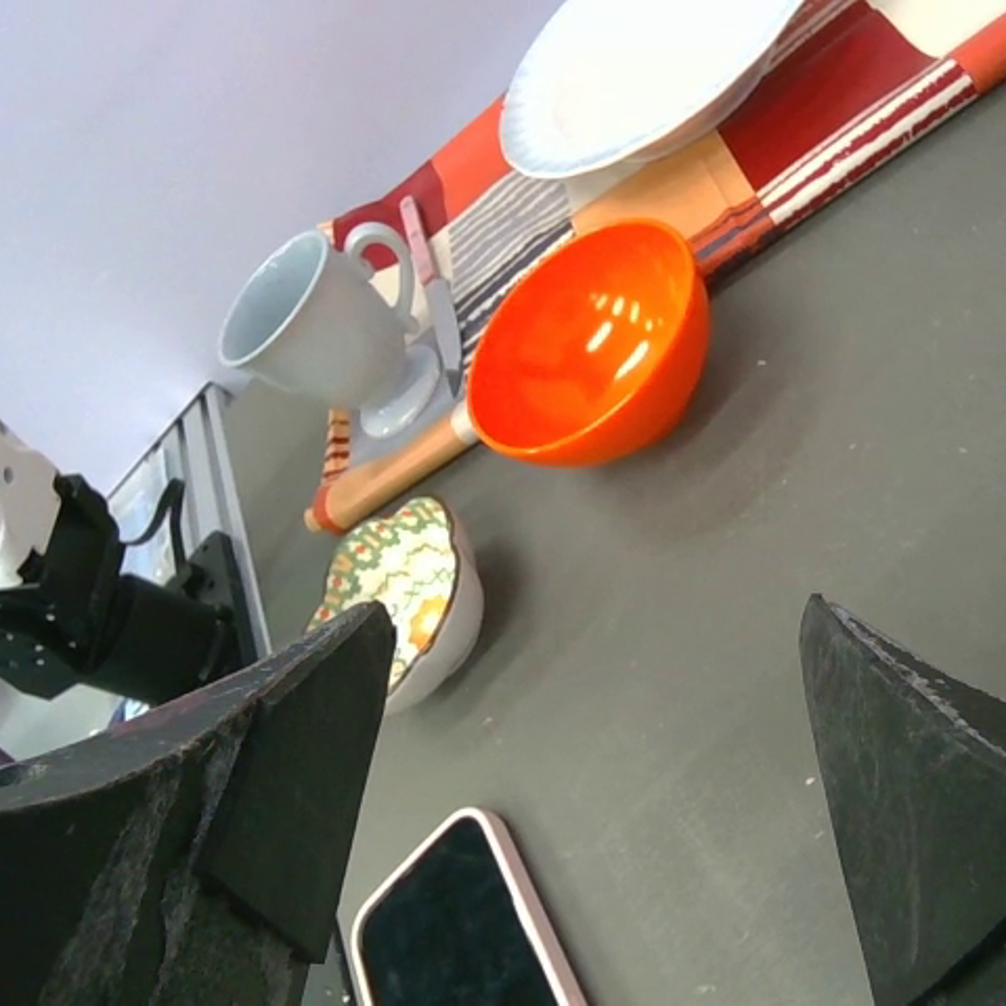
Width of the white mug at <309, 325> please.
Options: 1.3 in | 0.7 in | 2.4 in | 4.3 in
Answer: 4.3 in
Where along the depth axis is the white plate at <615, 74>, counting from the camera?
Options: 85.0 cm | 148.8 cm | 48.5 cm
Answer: 48.5 cm
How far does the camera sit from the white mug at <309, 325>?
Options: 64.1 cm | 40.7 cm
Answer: 40.7 cm
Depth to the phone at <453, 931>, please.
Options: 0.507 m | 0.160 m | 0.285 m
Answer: 0.285 m
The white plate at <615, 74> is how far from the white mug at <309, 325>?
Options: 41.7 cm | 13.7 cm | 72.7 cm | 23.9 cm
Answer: 23.9 cm
